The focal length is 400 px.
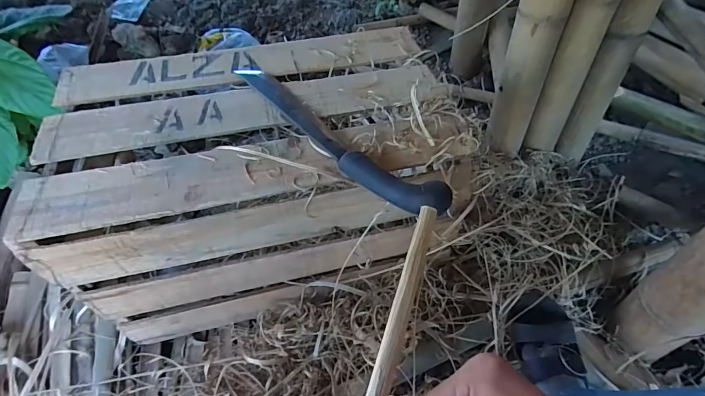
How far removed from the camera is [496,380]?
196mm

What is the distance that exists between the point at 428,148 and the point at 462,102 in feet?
2.18

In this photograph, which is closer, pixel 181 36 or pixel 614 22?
pixel 614 22

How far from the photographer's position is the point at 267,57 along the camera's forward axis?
0.67 meters

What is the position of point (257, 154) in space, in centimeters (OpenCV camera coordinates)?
(-12.6, -5.7, 52.6)

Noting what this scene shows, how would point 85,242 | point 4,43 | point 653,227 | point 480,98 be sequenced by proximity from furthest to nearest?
point 480,98 → point 653,227 → point 4,43 → point 85,242

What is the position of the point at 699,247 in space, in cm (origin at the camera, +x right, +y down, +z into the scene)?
(45.8, 6.5, 52.1)

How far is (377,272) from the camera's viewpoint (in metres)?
0.71

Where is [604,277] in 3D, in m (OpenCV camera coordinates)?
(0.446, 0.141, 0.700)

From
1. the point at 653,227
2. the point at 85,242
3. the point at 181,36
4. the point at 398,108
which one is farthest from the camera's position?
the point at 181,36

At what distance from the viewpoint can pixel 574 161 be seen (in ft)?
3.16

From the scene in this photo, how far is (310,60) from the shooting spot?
0.67 meters

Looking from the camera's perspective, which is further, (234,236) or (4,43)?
(4,43)

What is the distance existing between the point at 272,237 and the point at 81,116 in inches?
12.90

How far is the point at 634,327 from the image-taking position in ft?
2.07

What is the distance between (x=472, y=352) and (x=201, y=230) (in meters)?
0.46

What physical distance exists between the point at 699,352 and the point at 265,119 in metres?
0.83

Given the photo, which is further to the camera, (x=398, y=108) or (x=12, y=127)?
(x=12, y=127)

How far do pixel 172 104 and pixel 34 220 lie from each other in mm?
232

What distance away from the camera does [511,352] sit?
2.146 ft

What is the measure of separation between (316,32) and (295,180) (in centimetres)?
105.4

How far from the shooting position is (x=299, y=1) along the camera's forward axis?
4.851 feet

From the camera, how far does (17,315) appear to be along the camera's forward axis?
0.77m
